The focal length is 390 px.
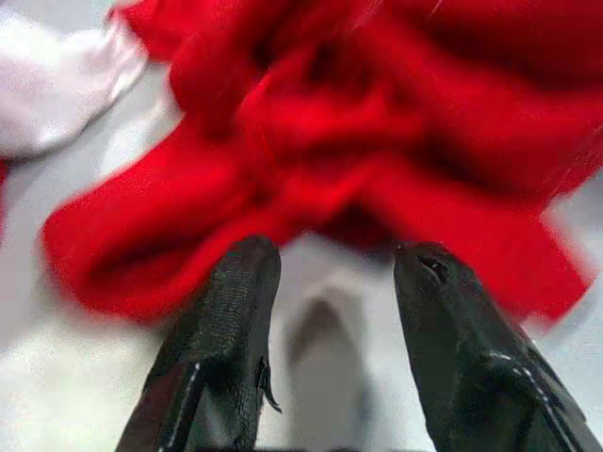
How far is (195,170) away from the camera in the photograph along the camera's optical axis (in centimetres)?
12.5

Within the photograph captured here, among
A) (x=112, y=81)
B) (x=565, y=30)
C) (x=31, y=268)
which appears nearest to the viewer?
(x=565, y=30)

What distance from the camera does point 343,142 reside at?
0.370 ft

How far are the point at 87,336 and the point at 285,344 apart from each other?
2.31 inches

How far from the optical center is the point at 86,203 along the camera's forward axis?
0.117m

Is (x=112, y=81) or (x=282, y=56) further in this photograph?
(x=112, y=81)

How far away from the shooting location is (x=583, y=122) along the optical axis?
0.111 metres

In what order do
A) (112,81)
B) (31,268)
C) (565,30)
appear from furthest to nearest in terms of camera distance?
(112,81) → (31,268) → (565,30)

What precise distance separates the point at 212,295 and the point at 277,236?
59mm

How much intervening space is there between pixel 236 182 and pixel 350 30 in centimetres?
5.6

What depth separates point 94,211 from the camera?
115mm

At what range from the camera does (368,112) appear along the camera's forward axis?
0.366 feet

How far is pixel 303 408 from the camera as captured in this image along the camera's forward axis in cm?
10.3

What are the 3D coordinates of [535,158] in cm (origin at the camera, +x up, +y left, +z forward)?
(2.0, -6.8, 11.4)

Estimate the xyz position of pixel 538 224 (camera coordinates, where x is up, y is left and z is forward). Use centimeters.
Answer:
(0.0, -7.5, 12.3)

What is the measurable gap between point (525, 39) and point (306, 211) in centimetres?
7.3

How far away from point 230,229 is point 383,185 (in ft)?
0.166

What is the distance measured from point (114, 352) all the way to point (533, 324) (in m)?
0.122

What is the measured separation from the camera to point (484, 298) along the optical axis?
0.069 m

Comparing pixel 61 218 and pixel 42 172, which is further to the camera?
pixel 42 172

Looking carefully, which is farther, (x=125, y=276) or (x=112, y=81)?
(x=112, y=81)

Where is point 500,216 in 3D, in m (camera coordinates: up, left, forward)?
(0.003, -0.062, 0.121)

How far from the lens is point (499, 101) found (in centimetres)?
11.2
